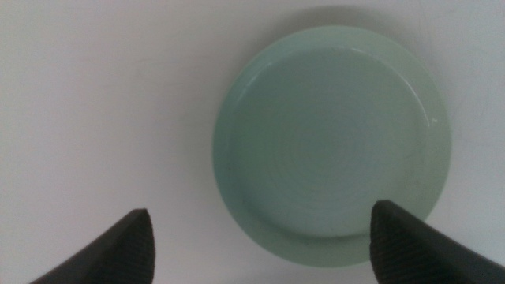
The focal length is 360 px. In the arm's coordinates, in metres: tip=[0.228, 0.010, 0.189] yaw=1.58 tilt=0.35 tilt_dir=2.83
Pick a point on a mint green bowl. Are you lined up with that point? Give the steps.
Mint green bowl: at (332, 136)
Spot straight below the gripper: (235, 175)
Gap right in the picture ~ 0.079 m
Gap up in the picture ~ 0.028 m
Picture right, in the arm's axes = (cos(yaw), sin(yaw)) = (cos(1.58), sin(1.58)) = (-0.009, 1.000)
Picture up, in the arm's axes = (-sin(yaw), cos(yaw)) = (-1.000, -0.009)
Move = gap right * picture right + gap up * picture up = 0.079 * (-0.009, 1.000) + 0.028 * (-1.000, -0.009) = (-0.029, 0.079) m
New position = tip + move = (0.228, 0.010) + (-0.029, 0.079) = (0.199, 0.089) m
Length of the move = sqrt((-0.029)**2 + 0.079**2) = 0.084 m
Lined up (within 0.02 m)? 0.084 >= 0.02, so no
